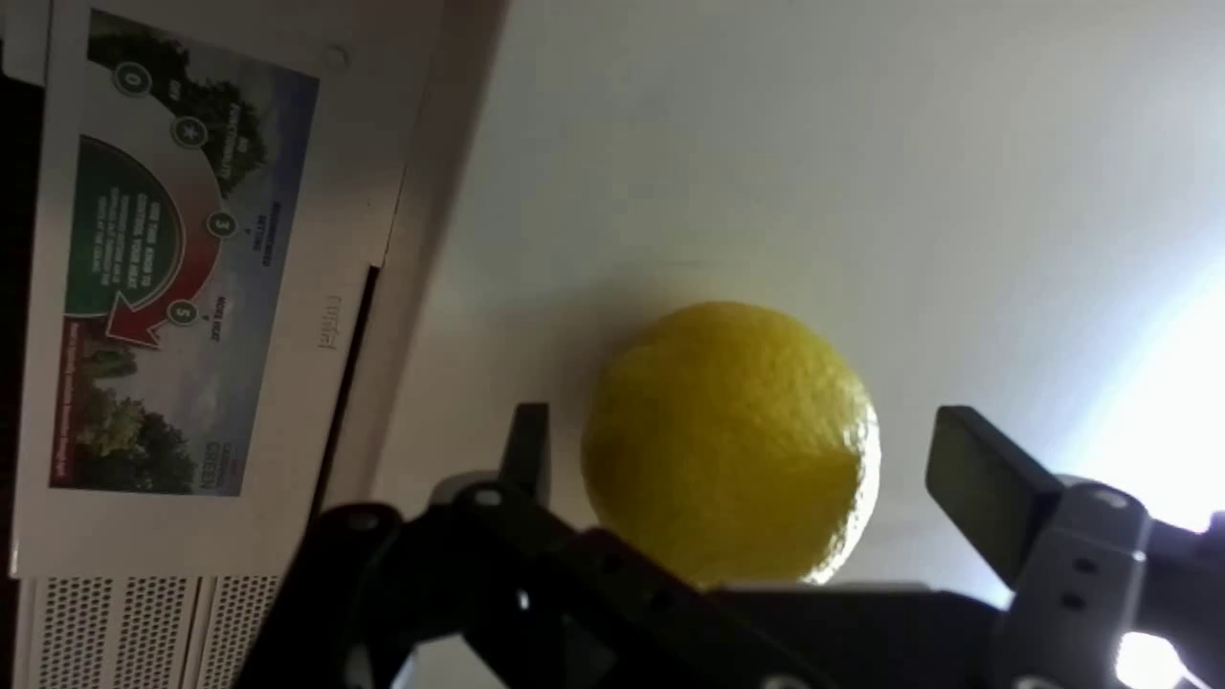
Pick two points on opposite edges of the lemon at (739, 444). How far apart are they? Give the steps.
Real span ≈ 6.4 cm
Edges: (583, 444), (879, 444)
Span in pixels = 879 − 583 = 296 px
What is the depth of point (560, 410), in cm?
18.3
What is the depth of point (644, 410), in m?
0.143
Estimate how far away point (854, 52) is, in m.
0.170
